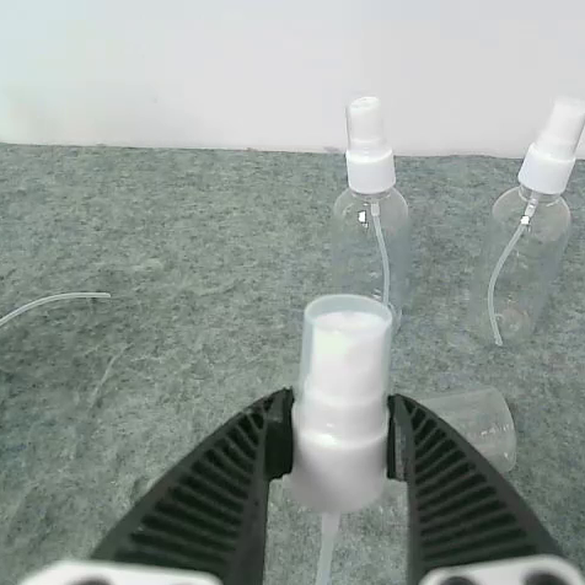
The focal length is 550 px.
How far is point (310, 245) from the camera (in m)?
0.353
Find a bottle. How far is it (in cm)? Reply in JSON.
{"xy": [526, 236], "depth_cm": 24.3}
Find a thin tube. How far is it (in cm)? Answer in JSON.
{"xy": [7, 318], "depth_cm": 31.8}
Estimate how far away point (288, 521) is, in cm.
24.7
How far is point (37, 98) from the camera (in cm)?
41.8
